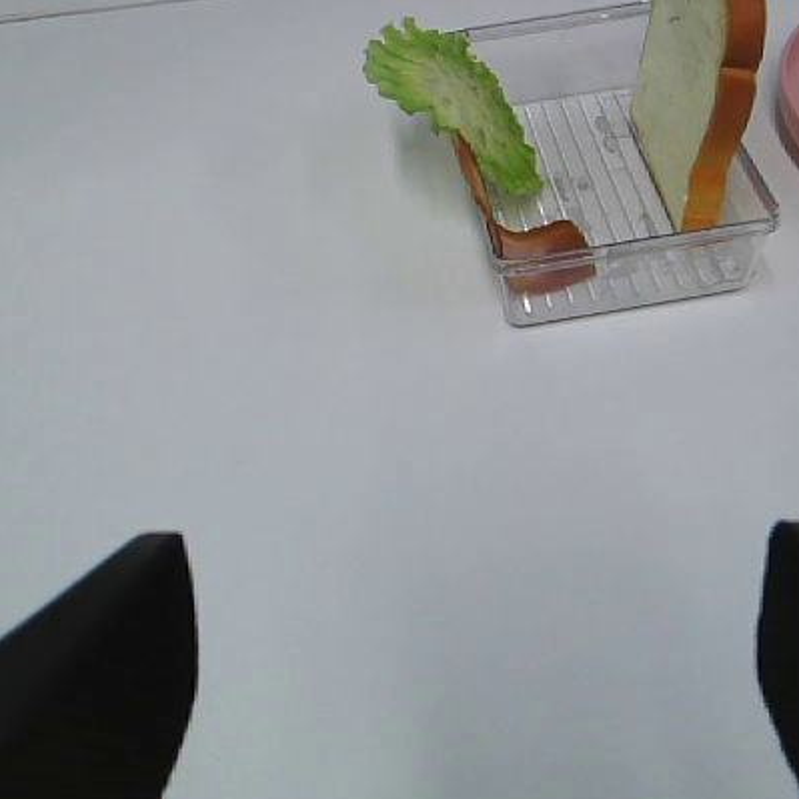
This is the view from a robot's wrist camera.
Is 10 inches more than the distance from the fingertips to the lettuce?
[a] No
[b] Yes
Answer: [a] No
